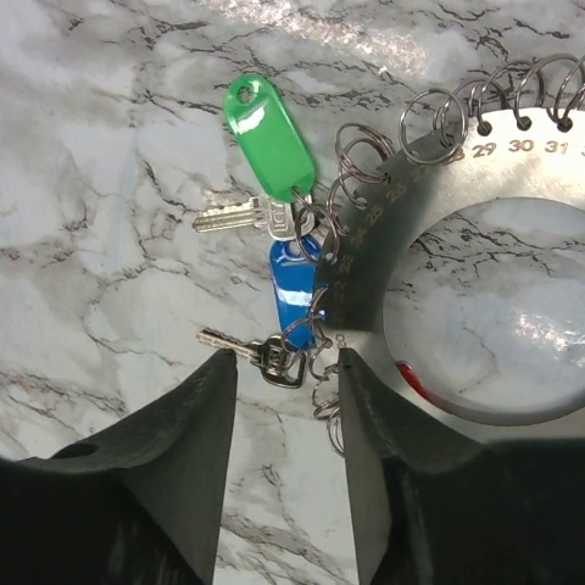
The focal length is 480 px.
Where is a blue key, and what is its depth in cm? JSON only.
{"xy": [293, 273], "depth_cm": 19.2}
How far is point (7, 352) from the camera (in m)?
0.271
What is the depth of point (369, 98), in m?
0.164
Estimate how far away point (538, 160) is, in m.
0.151
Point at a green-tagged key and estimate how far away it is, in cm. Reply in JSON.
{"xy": [266, 133], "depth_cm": 17.6}
